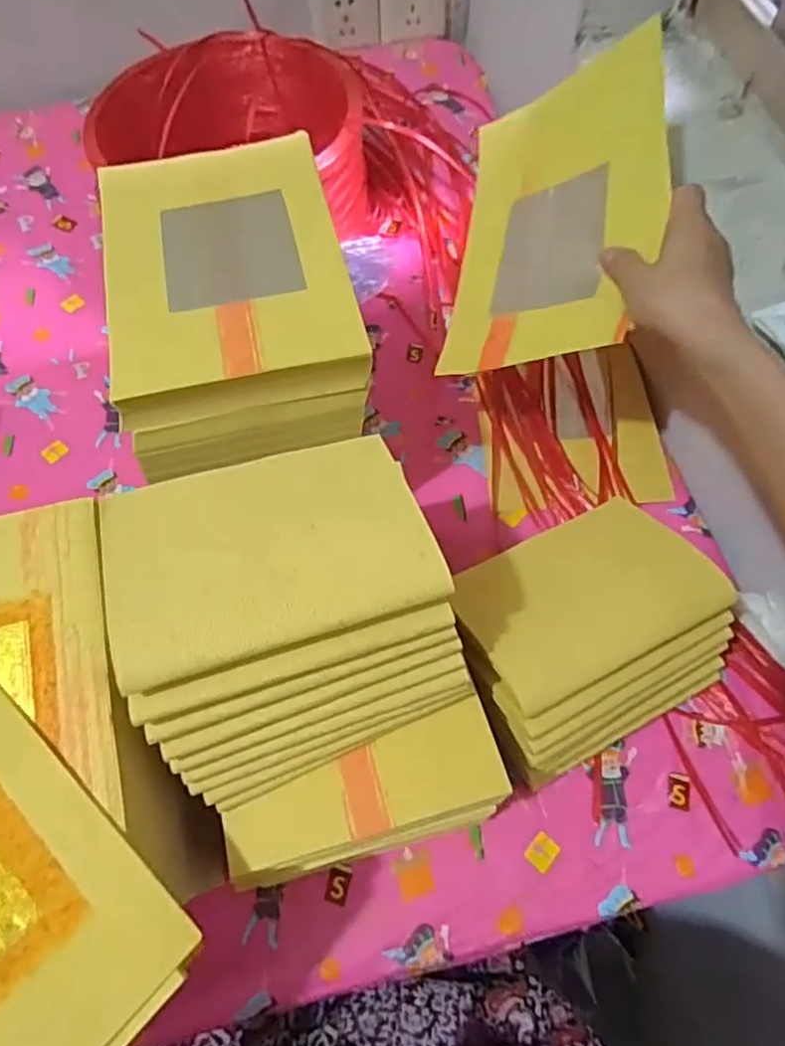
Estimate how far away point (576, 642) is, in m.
0.383
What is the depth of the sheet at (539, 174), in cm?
48.0
